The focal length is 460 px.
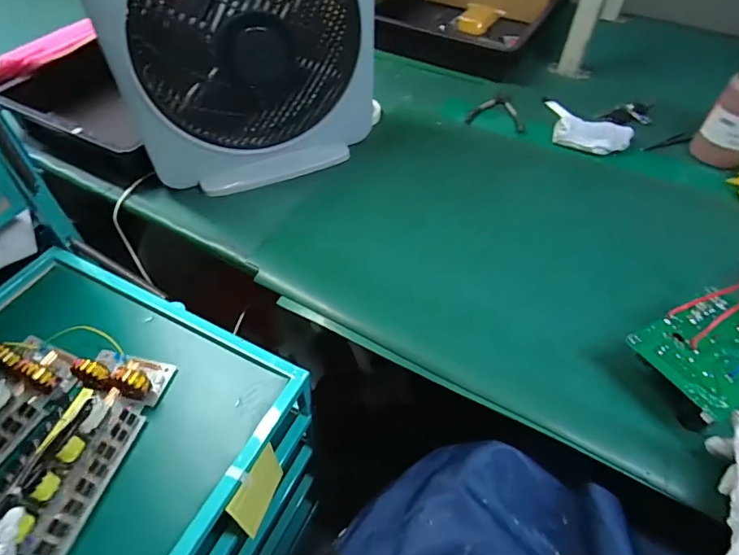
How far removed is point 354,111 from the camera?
29.86 inches

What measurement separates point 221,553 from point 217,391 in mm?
217

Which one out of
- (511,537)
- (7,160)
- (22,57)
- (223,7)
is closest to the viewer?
(511,537)

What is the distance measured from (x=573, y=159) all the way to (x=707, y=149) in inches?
8.64

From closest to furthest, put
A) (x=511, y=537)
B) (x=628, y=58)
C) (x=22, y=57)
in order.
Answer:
(x=511, y=537) → (x=22, y=57) → (x=628, y=58)

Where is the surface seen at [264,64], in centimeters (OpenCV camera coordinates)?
(-14.8, -29.9, 63.8)

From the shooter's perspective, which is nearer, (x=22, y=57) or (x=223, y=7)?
(x=223, y=7)

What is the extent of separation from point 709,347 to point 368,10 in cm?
60.5

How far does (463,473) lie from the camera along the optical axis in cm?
51.4

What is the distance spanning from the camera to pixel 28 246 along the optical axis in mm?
809

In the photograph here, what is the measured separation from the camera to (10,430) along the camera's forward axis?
0.597 m

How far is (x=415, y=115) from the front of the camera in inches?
34.87

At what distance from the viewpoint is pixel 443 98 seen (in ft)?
2.946

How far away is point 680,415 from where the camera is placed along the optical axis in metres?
0.503

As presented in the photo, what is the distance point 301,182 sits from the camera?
805 mm

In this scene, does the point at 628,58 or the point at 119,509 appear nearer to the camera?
the point at 119,509

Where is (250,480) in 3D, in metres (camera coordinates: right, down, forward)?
(-0.155, 0.263, 0.590)

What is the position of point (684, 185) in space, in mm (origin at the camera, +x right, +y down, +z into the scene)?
(526, -154, 768)

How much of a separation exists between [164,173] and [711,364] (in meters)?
0.756

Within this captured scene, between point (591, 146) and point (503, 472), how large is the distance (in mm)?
578

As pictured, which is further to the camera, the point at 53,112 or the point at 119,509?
the point at 53,112

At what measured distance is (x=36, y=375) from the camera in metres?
0.615

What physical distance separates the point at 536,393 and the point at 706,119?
57.2cm
